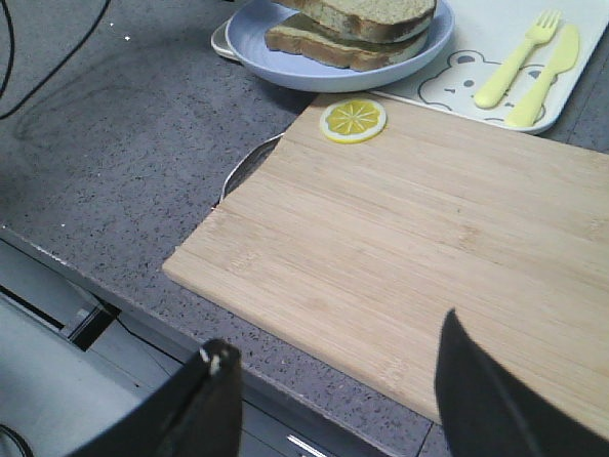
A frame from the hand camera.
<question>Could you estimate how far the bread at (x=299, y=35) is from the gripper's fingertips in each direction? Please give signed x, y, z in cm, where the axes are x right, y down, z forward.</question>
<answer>(-2.7, -22.6, 38.0)</answer>
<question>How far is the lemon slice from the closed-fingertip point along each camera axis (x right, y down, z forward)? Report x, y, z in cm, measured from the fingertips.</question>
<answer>(2.1, -13.1, 32.1)</answer>
